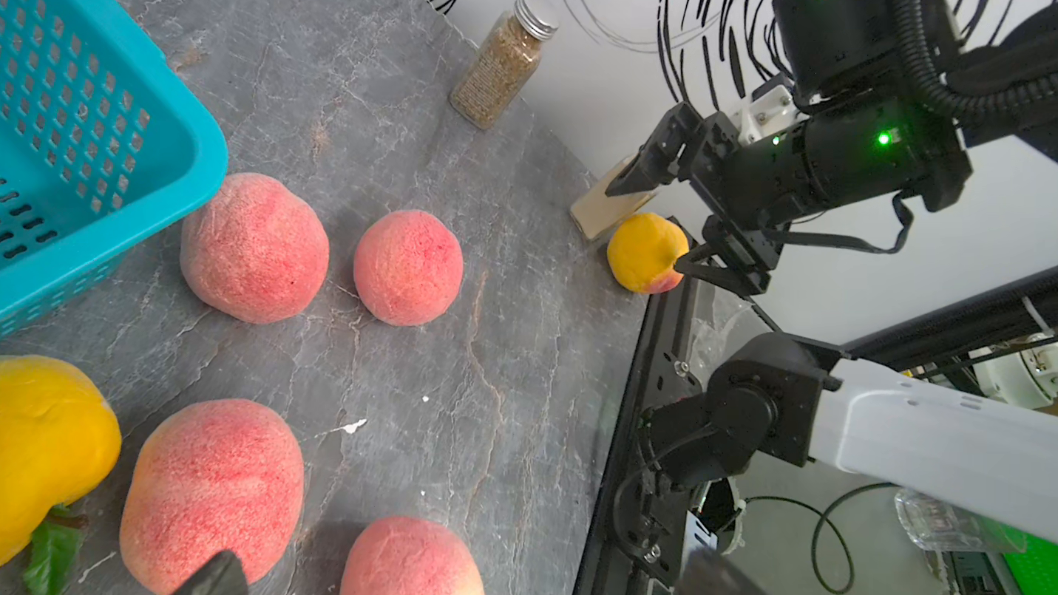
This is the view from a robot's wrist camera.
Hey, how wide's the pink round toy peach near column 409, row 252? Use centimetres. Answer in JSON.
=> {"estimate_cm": 7.0}
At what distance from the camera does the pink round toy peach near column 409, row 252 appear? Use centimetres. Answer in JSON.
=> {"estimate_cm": 30.5}
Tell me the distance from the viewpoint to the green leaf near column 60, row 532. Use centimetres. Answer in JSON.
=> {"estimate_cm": 20.5}
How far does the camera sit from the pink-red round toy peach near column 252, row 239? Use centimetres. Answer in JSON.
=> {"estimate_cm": 25.4}
